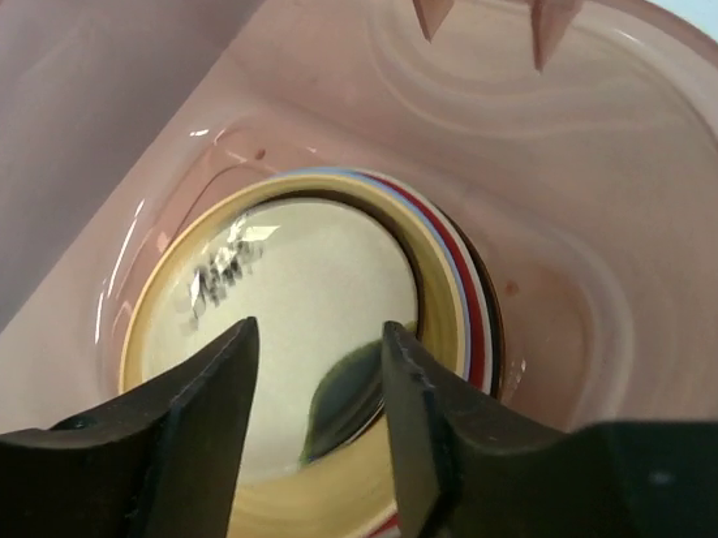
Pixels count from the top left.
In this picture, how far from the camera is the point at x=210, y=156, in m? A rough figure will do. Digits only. 0.40
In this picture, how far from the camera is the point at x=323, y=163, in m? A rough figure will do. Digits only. 0.36
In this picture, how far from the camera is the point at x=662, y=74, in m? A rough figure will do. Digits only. 0.13
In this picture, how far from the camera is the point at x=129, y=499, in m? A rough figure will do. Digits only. 0.06
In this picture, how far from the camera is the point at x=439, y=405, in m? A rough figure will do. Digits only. 0.09
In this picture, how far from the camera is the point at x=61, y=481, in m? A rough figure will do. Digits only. 0.05
